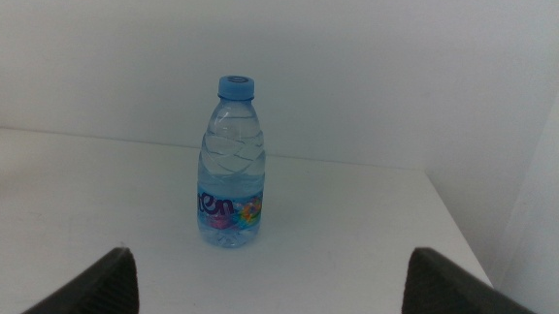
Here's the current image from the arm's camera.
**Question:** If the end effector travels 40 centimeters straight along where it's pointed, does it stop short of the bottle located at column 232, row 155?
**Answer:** no

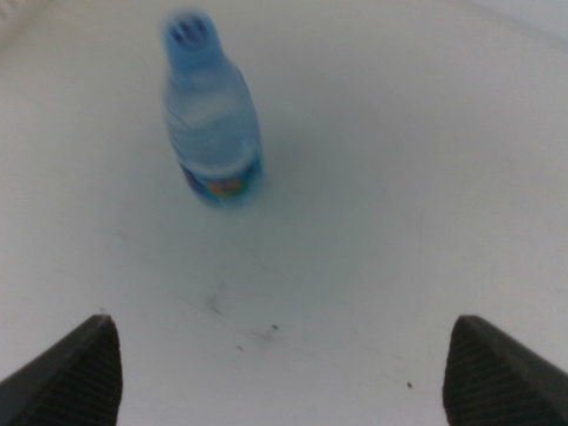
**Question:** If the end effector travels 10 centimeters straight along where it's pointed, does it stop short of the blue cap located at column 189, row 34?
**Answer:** yes

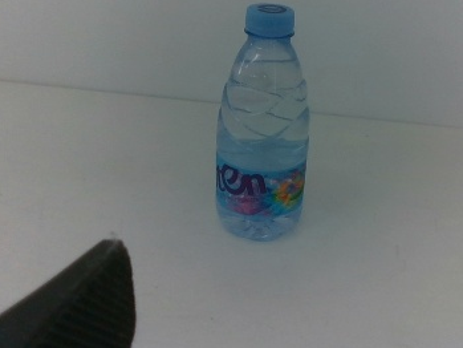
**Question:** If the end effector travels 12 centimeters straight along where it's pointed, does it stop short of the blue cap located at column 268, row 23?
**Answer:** yes

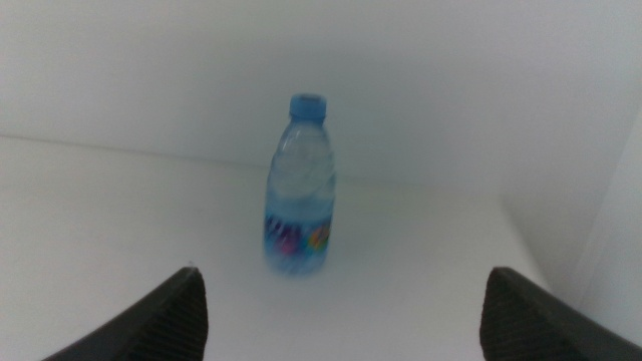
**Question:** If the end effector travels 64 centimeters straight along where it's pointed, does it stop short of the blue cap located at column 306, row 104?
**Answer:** no

